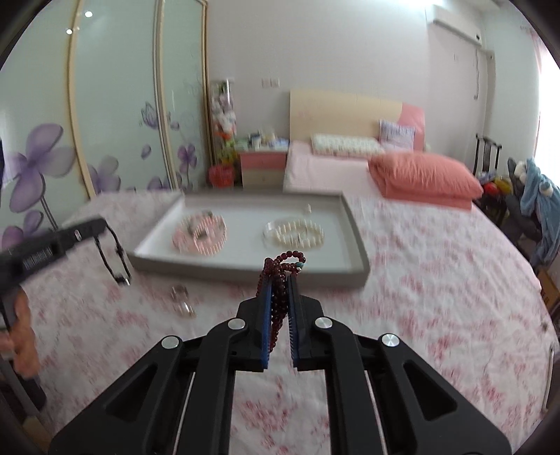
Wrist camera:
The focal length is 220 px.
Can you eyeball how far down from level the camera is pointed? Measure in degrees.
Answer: 34
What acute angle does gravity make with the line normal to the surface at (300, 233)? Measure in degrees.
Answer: 5
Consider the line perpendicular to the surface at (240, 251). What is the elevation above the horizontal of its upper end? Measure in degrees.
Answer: 89
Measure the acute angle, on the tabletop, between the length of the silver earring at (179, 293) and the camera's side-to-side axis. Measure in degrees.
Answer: 58
